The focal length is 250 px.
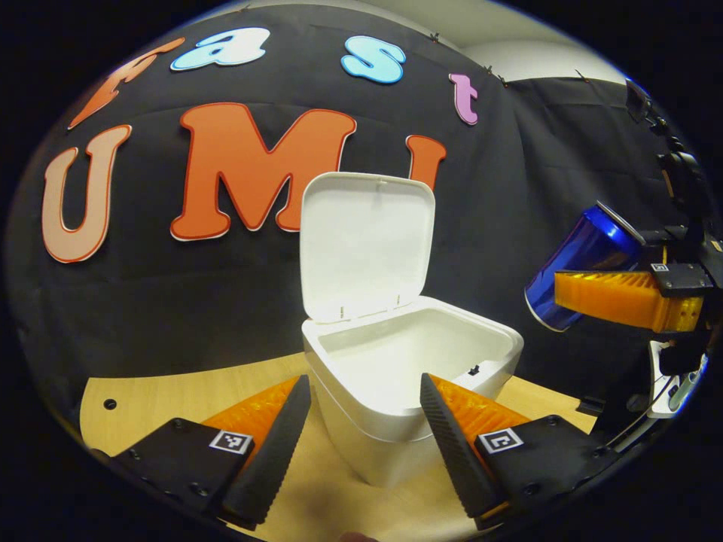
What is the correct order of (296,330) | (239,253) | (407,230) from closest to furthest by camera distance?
(407,230) < (239,253) < (296,330)

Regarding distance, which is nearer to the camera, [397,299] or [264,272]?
[397,299]

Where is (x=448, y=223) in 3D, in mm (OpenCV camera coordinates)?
(279, -176, 726)

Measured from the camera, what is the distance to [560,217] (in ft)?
1.99

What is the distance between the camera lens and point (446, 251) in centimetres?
74.6

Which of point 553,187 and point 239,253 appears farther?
point 553,187

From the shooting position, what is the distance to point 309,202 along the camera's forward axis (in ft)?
0.83

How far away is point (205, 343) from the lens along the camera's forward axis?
444 millimetres

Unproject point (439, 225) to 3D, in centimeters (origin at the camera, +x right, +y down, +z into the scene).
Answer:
(23.8, -16.0, 70.1)

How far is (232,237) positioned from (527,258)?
91.2 centimetres

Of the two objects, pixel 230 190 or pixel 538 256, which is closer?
pixel 230 190

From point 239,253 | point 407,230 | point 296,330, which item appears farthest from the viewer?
point 296,330

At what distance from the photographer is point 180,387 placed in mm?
387

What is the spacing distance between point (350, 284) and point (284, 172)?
29.8 centimetres

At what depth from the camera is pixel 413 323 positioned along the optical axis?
0.37m

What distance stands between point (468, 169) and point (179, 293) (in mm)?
933

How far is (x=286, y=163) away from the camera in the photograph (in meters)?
0.42

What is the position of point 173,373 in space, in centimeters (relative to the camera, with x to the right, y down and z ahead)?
(-46.0, 27.8, 40.3)

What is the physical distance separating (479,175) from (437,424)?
87.3 cm

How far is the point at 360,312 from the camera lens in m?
0.33

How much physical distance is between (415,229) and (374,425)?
285mm

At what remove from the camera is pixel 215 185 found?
1.165 ft

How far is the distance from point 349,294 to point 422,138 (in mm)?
562
